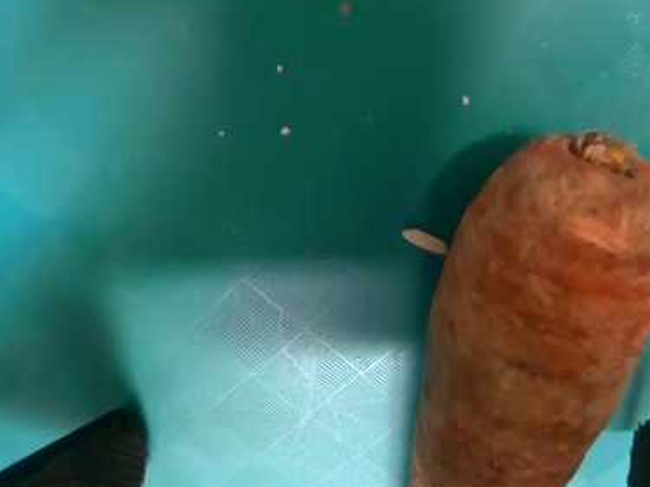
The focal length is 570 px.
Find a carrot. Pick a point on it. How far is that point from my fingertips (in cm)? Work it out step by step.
Where the fingertips would meet: at (385, 442), depth ≈ 9.5 cm
Carrot: at (559, 272), depth ≈ 5.6 cm
Ahead = object depth - fingertip depth = 5.6 - 9.5 = -3.9 cm
Right of the fingertips ≈ 1.8 cm
Down from the fingertips ≈ -3.1 cm
Distance = sqrt(ahead^2 + right^2 + down^2) = sqrt((-3.9)^2 + 1.8^2 + (-3.1)^2) = 5.3 cm
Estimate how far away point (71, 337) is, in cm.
8.6
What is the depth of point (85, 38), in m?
0.069
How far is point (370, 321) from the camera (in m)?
0.088
